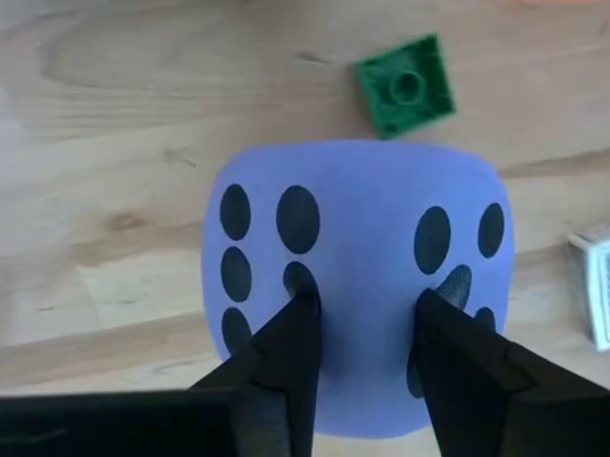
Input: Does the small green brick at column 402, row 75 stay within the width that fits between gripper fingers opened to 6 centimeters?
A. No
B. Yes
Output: B
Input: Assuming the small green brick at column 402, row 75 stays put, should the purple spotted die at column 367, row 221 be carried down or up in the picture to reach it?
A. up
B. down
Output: A
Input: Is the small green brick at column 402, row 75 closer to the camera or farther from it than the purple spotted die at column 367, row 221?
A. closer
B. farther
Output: B
